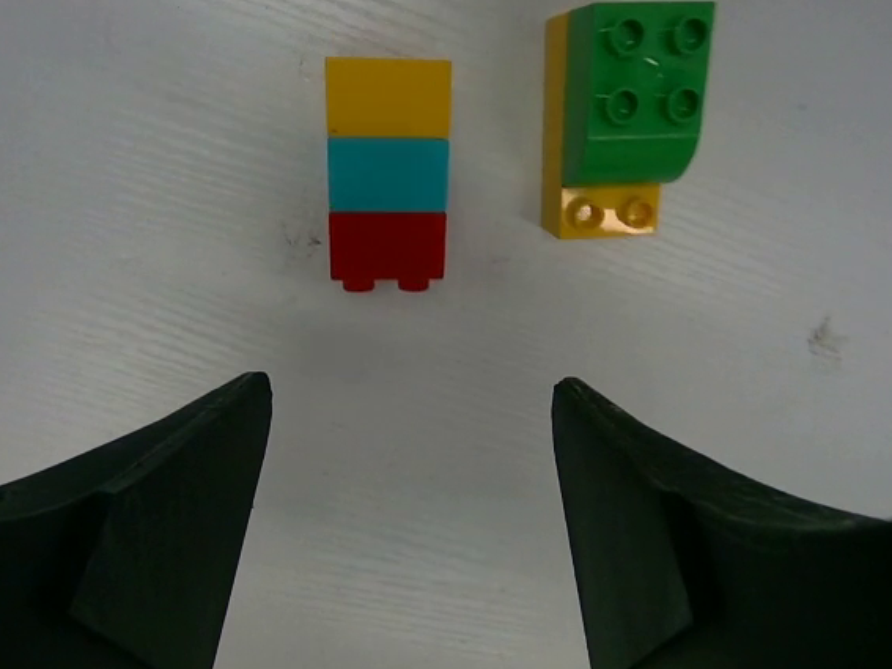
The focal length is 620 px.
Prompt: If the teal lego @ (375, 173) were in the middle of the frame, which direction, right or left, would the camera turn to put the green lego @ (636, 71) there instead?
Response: right

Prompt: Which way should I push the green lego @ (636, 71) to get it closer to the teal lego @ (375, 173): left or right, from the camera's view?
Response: left

